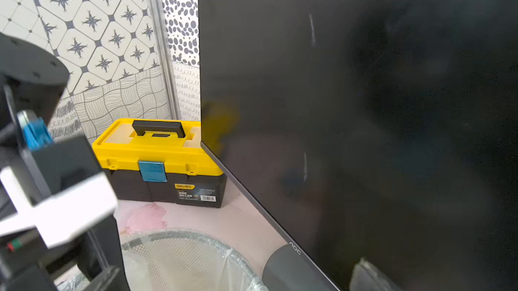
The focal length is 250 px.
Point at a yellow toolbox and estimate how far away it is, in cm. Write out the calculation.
Position in the image: (154, 160)
Opposite edges: (155, 201), (162, 120)
Apparent size = √((162 − 155)² + (201 − 120)²) = 81 px
Real size ≈ 22.1 cm
Depth = focal length × real size ÷ apparent size = 250 × 22.1 ÷ 81 = 68.2 cm
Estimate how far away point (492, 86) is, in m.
0.17
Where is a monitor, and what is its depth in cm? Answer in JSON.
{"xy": [396, 71], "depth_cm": 21.6}
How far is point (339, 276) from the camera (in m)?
0.34
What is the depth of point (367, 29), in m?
0.22
